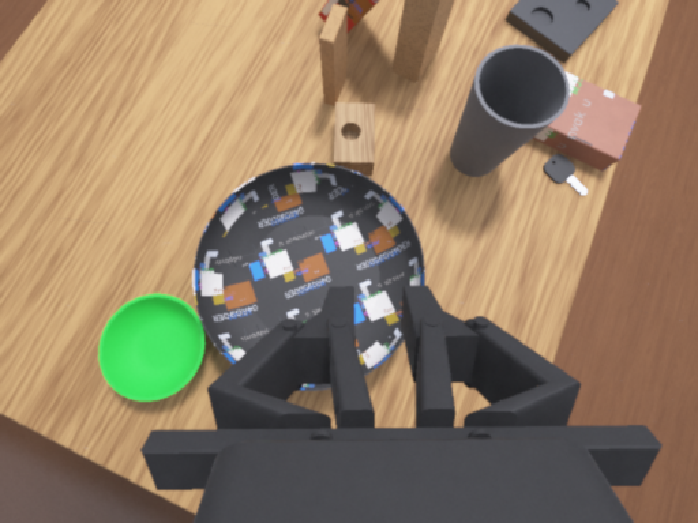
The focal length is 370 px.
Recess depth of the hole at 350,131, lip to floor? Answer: ~1.5cm
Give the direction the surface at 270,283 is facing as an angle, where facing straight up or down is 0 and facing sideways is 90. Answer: ~0°
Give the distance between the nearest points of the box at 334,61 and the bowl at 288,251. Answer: ~9.2cm
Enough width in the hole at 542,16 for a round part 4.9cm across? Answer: nope
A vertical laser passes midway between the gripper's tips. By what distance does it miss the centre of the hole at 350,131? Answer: ~18.6cm
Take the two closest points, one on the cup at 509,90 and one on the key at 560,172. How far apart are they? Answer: ~4.6cm
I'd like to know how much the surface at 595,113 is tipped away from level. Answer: ~0°
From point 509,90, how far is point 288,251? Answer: ~24.7cm
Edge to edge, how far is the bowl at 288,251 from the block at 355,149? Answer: ~1.7cm
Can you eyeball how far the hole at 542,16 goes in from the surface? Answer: ~0.5cm
